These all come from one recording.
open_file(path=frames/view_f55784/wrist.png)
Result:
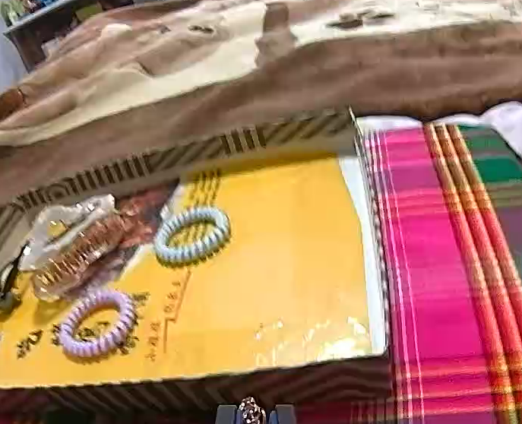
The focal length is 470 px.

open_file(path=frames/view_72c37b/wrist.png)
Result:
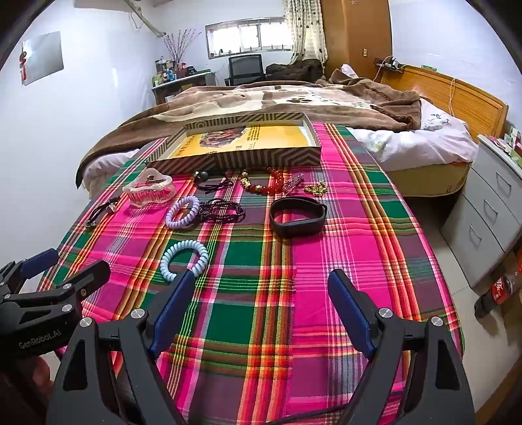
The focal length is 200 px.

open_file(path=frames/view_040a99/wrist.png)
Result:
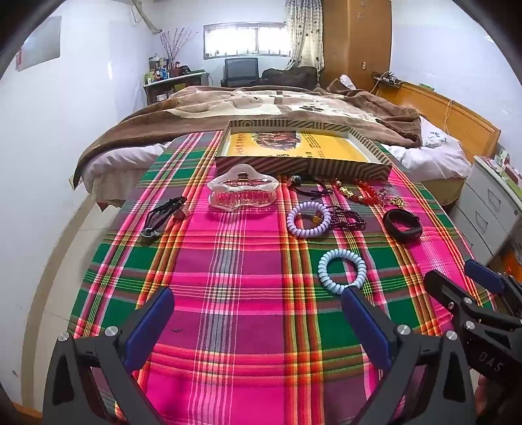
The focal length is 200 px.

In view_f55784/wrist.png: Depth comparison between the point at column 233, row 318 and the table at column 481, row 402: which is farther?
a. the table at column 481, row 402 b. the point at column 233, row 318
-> b.
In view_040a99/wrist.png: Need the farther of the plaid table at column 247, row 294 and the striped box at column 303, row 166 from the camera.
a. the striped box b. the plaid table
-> a.
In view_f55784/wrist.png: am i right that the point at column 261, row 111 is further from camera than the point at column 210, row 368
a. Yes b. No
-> a.
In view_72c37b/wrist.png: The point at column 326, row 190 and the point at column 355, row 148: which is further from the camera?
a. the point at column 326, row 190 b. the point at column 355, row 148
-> b.
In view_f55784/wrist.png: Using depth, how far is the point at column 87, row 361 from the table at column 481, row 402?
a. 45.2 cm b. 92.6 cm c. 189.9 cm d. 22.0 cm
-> d.
